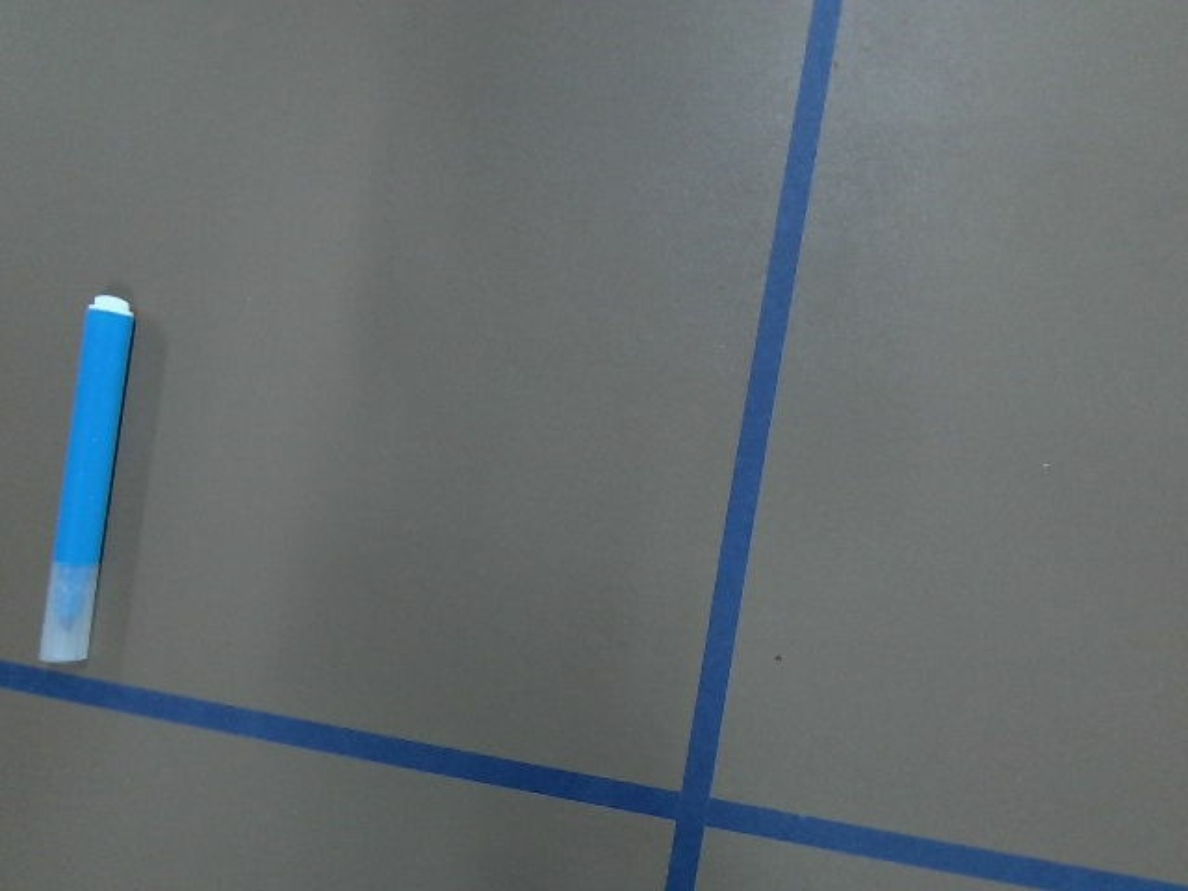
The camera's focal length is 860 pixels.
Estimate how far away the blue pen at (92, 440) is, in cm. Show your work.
Actual span ≈ 13.3 cm
Opposite edges: (62, 661), (112, 297)
Span in the image = √((112 - 62)² + (661 - 297)²) = 367 px
Distance from the camera = focal length × actual span / span in the image = 860 × 13.3 / 367 = 31.2 cm
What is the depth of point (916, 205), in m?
0.306
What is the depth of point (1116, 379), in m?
0.299
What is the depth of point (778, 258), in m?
0.309
